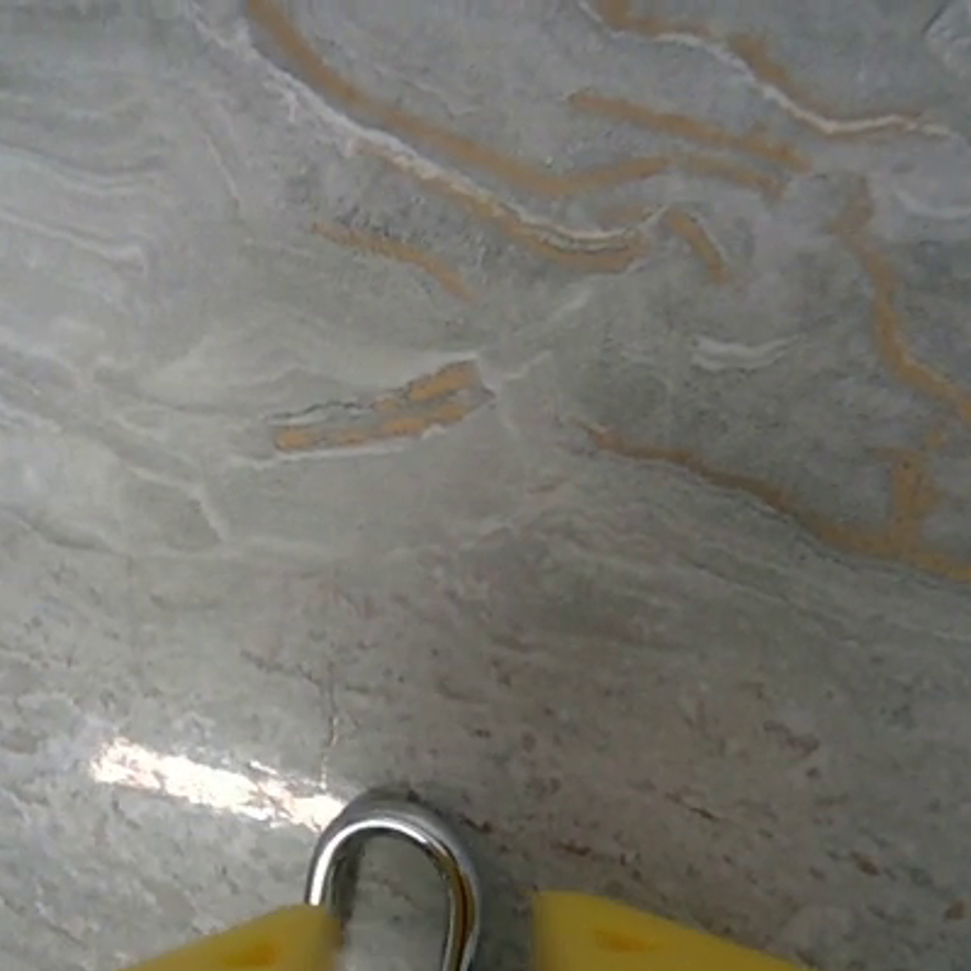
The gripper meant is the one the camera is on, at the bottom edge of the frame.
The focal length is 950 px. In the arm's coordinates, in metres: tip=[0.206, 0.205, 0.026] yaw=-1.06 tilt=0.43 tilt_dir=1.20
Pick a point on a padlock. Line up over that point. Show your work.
Padlock: pixel (470, 904)
Spot straight below the gripper: (465, 897)
Gap right in the image ≈ 0.001 m
Gap up in the image ≈ 0.000 m
Image right, in the arm's axes = (cos(yaw), sin(yaw)) = (cos(-1.06), sin(-1.06)) = (0.489, -0.872)
Image up, in the arm's axes = (-sin(yaw), cos(yaw)) = (0.872, 0.489)
Move = gap right × image right + gap up × image up = 0.001 × (0.489, -0.872) + 0.000 × (0.872, 0.489) = (0.000, -0.001) m
Target = tip + move = (0.206, 0.205) + (0.000, -0.001) = (0.206, 0.204) m
Length of the move = √(0.000² + (-0.001)²) = 0.001 m
Already lined up (within 0.02 m)? 0.001 < 0.02, so yes
